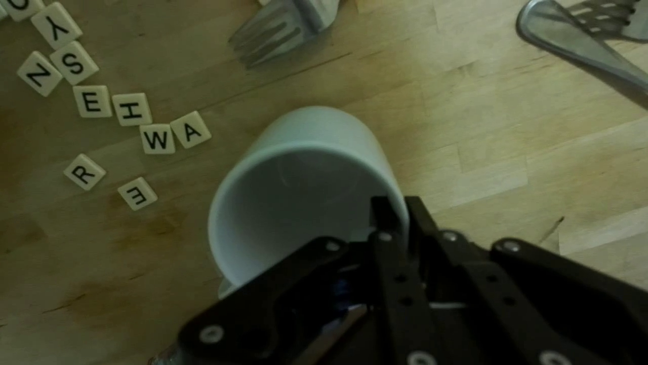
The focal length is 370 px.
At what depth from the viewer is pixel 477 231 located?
272mm

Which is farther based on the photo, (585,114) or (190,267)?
(190,267)

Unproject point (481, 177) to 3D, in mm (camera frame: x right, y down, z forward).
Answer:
(105, -4, 254)

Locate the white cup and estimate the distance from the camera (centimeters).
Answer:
(319,124), 17.2 centimeters

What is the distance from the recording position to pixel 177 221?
259mm

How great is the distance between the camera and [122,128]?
0.754 ft

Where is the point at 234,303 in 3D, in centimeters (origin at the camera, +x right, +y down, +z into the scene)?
(-2.3, 3.0, 9.4)

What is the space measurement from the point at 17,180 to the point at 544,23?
13.34 inches

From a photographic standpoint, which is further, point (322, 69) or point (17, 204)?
point (17, 204)

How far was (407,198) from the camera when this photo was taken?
163 mm

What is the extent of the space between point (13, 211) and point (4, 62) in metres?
0.100

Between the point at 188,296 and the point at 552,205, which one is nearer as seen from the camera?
the point at 552,205

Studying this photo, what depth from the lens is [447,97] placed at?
0.755ft

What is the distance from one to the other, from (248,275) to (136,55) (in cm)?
14.5

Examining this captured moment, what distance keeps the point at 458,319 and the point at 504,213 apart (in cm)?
19.9

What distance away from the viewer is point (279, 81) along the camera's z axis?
0.728 ft

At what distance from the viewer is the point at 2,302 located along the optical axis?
283mm

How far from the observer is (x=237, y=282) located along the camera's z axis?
0.518ft
